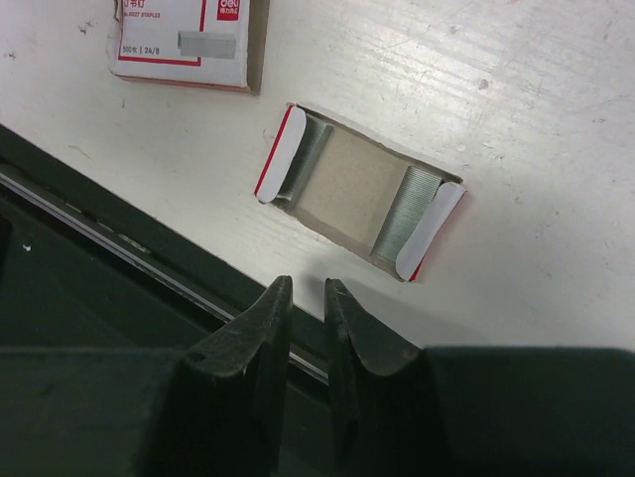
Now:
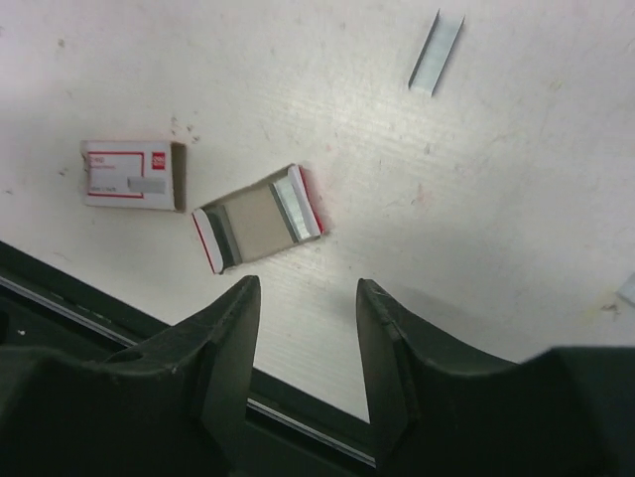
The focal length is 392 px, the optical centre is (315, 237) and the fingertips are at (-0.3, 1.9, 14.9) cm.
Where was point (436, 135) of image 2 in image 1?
out of view
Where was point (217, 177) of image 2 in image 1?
[310, 46]
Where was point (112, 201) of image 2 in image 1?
[153, 69]
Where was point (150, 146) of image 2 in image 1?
out of view
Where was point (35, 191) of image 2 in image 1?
[46, 55]
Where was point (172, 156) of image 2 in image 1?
[250, 1]
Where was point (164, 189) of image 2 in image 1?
[233, 52]
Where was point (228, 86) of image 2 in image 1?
out of view
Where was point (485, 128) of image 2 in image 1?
out of view
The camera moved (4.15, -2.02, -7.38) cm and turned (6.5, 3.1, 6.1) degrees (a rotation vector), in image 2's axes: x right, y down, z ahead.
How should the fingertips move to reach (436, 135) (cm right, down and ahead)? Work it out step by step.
Match in image 1: out of view, so can't triangulate
Estimated depth: about 19.1 cm
Right of the camera = (x - centre x) * depth / focal length = (436 - 315) * 19.1 / 392 = 5.9 cm
Down from the camera = (y - centre y) * depth / focal length = (135 - 237) * 19.1 / 392 = -5.0 cm
Offset = (right, down, depth) - fingertips = (5.9, -5.0, 19.1) - (-0.3, 1.9, 14.9) = (6.2, -6.9, 4.2) cm
Between the fingers? no
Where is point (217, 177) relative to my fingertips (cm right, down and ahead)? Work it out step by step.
Match in image 1: (310, 46)
Lens distortion: small
With the camera's turn undone = (310, 46) rotated by (-6.5, -3.1, -6.1) degrees = (272, 100)
Disparity in y = 100 - 177 = -77 px
Pixels from centre = 100 - 237 = -137 px
Depth = (focal length * move down - pixels from centre * move ahead) / disparity = (392 * (-2.02) - (-137) * (-7.38)) / (-77) = (-791.84 - 1011.06) / (-77) = -1802.9 / (-77) = 23.4 cm
Right of the camera = (x - centre x) * depth / focal length = (217 - 315) * 23.4 / 392 = -5.8 cm
Down from the camera = (y - centre y) * depth / focal length = (177 - 237) * 23.4 / 392 = -3.6 cm
Offset = (right, down, depth) - fingertips = (-5.8, -3.6, 23.4) - (-0.3, 1.9, 14.9) = (-5.5, -5.5, 8.5) cm
Between the fingers? no
